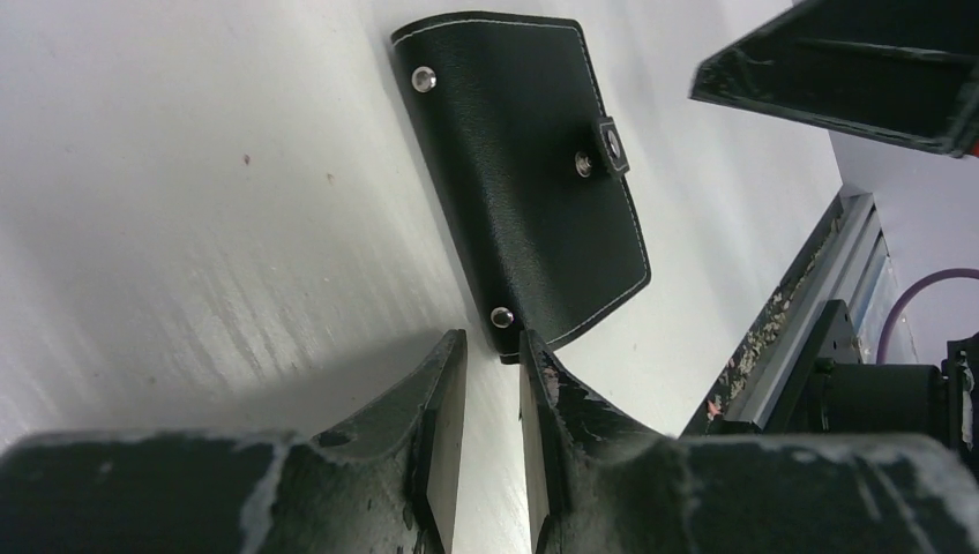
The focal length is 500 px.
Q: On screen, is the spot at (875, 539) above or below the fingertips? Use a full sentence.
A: The spot at (875, 539) appears below the fingertips in the camera image.
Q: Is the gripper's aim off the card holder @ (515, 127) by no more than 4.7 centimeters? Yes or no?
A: yes
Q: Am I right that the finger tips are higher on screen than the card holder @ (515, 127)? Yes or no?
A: No.
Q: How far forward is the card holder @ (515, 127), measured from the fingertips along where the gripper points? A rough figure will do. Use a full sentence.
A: The fingertips would draw even with the card holder @ (515, 127) after a forward move of 6 centimeters.
